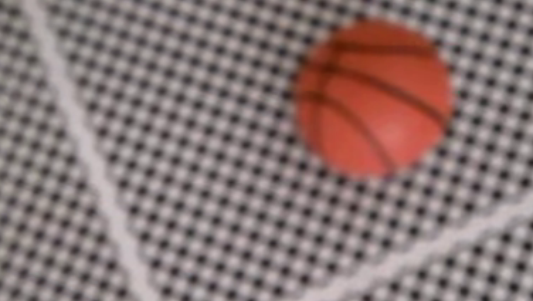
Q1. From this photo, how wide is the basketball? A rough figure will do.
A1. Side to side, the width of the basketball is about 55 mm.

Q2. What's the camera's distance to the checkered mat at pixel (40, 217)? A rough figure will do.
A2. Along the camera's viewing axis, the checkered mat is 220 mm out.

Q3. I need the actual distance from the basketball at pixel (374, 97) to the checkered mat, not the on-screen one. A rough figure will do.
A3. The basketball and the checkered mat are 156 mm apart.

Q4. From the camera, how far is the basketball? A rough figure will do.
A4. The basketball has a depth from the camera of 168 mm.

